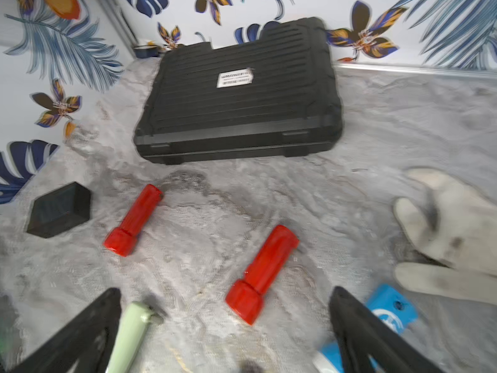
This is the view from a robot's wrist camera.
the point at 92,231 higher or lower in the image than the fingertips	higher
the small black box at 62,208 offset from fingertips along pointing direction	11.0 in
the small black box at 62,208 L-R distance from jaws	12.6 in left
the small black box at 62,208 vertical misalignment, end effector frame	5.6 in down
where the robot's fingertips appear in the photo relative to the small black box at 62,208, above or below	below
